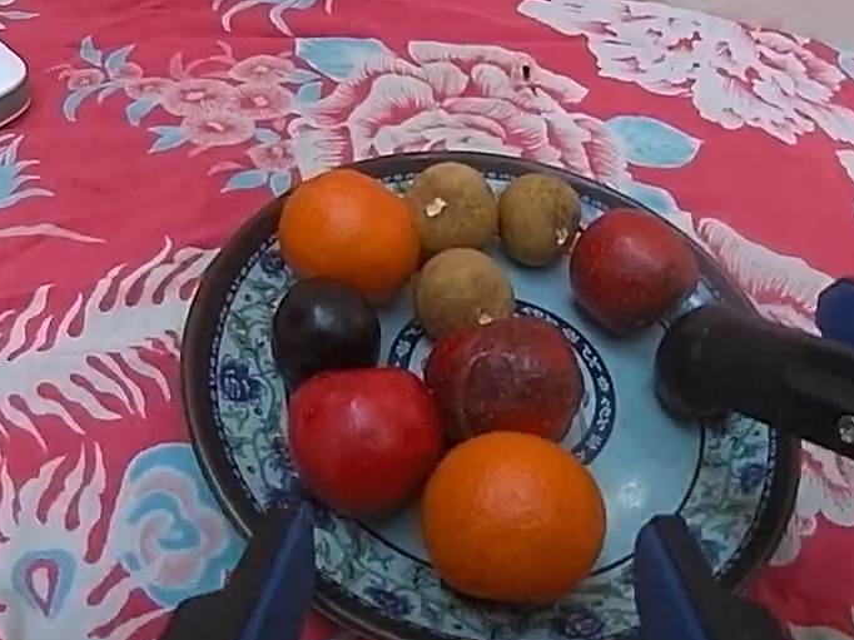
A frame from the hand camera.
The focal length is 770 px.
(1) Rotate the picture 90 degrees clockwise: which edge, top or bottom, is the patterned plate at pixel (734,474) now closer to?
A. top
B. bottom
Solution: B.
(2) Nudging the patterned plate at pixel (734,474) so it sits nearer the image's vertical centre line means moving it which way, left or right?
A. left
B. right
Solution: A.
